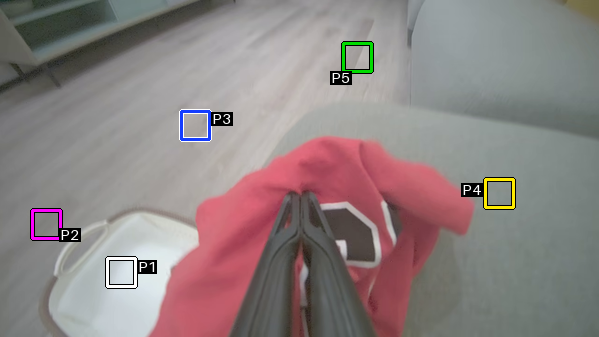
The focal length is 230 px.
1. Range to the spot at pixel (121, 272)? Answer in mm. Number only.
451
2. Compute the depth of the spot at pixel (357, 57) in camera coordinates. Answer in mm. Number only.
1331
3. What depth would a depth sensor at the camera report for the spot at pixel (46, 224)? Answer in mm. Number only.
618
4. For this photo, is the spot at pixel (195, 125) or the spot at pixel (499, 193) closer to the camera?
spot at pixel (499, 193)
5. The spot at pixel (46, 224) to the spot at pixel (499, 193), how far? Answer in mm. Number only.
1005
